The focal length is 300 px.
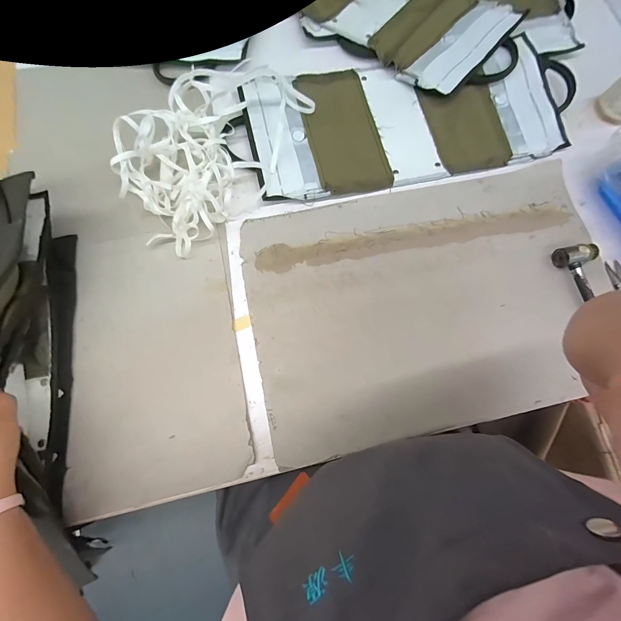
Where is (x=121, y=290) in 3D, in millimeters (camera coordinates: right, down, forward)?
(-275, -29, 441)

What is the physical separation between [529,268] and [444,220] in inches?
5.81

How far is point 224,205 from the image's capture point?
0.465 metres

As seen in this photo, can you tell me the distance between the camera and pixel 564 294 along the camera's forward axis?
459mm

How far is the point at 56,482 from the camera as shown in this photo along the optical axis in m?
0.360

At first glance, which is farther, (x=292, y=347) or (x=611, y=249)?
(x=611, y=249)

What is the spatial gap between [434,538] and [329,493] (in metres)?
0.106

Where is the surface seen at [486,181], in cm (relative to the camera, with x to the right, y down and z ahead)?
(29.0, -21.2, 49.9)

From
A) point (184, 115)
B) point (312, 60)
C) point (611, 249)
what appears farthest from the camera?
point (312, 60)

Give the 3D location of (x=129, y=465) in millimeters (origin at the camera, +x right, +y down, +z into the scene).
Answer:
(-222, 191, 373)

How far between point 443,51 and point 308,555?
30.07 inches

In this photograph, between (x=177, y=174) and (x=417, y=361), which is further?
(x=177, y=174)

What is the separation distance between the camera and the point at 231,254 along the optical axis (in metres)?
0.457

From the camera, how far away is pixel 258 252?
1.503 ft

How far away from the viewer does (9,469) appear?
0.966ft

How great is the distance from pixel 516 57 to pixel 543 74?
6.1cm

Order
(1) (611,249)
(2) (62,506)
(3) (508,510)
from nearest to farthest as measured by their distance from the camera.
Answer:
1. (3) (508,510)
2. (2) (62,506)
3. (1) (611,249)

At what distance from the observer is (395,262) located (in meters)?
0.455

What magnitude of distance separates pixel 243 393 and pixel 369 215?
0.329 meters

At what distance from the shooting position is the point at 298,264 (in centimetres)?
45.6

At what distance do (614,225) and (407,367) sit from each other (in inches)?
16.40

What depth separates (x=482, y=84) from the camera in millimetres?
530

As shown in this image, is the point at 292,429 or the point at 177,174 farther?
the point at 177,174
